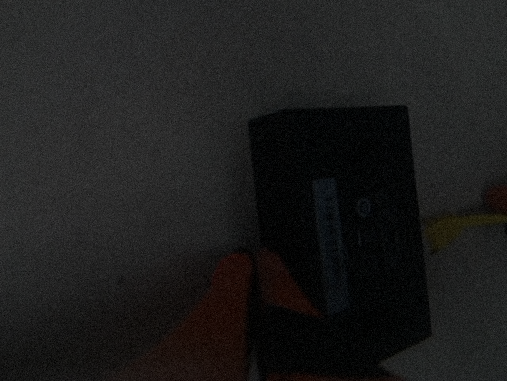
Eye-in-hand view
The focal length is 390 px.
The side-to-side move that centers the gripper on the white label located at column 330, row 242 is 0.9in right.
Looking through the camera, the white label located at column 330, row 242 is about 4.7in away.
